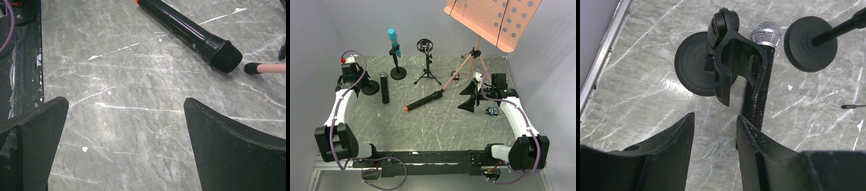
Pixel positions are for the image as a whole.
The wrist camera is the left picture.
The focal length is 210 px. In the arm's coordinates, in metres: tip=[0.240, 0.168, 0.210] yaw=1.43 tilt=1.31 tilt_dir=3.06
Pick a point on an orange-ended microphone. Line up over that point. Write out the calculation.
Orange-ended microphone: pixel (187, 28)
Spot straight below the gripper: (154, 140)
Error right in the picture ≈ 0.070 m
Error up in the picture ≈ 0.185 m
Picture right, in the arm's axes = (cos(yaw), sin(yaw)) = (cos(1.43), sin(1.43)) = (0.140, 0.990)
Picture up, in the arm's axes = (-sin(yaw), cos(yaw)) = (-0.990, 0.140)
Move = error right × picture right + error up × picture up = 0.070 × (0.140, 0.990) + 0.185 × (-0.990, 0.140) = (-0.173, 0.095) m
New position = tip + move = (0.240, 0.168) + (-0.173, 0.095) = (0.067, 0.263) m
Distance to move = √((-0.173)² + 0.095²) = 0.197 m
Lined up before the move (within 0.02 m)? 0.197 ≥ 0.02, so no
